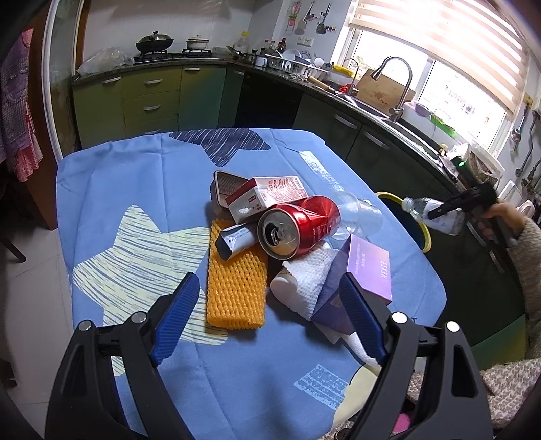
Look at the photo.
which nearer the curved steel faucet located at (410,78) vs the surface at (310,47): the curved steel faucet located at (410,78)
